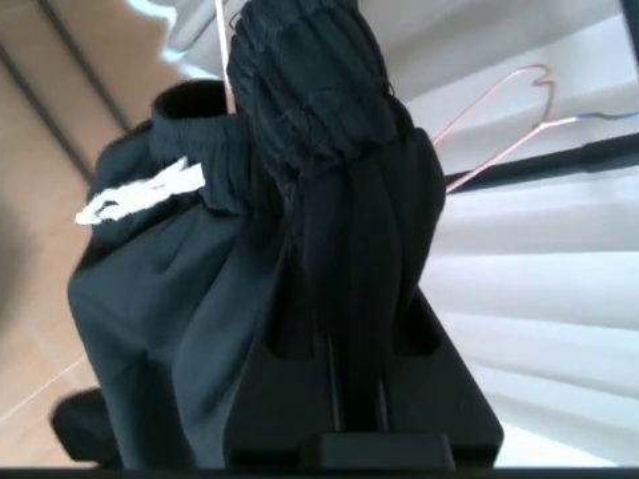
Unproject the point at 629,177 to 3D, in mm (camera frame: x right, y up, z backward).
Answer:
(474, 95, -671)

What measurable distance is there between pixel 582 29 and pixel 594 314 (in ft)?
1.808

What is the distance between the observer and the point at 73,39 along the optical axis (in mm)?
1068

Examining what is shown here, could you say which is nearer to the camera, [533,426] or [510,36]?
[510,36]

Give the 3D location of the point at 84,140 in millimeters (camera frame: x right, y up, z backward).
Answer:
(-610, 257, -1089)

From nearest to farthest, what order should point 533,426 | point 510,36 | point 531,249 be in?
1. point 510,36
2. point 531,249
3. point 533,426

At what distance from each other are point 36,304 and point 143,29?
0.790 meters

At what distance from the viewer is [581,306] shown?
0.882 m

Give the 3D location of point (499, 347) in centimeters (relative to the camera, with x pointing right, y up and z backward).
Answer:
(47.1, -28.4, -113.8)

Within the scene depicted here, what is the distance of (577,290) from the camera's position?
86.5cm

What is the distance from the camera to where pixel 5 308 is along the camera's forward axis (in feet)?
3.312

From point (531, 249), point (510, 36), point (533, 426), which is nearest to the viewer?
point (510, 36)

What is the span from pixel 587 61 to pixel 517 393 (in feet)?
2.938

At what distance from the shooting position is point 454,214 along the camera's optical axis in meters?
0.983

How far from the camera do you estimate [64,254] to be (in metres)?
1.077

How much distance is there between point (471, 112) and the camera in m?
0.781

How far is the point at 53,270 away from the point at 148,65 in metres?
0.612

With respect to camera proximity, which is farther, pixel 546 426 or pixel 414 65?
pixel 546 426

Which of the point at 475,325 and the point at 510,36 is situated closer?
the point at 510,36

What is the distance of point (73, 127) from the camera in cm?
107.4

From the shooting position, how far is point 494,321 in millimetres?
1095

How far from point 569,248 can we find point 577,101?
295mm

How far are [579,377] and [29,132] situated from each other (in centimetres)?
143.1
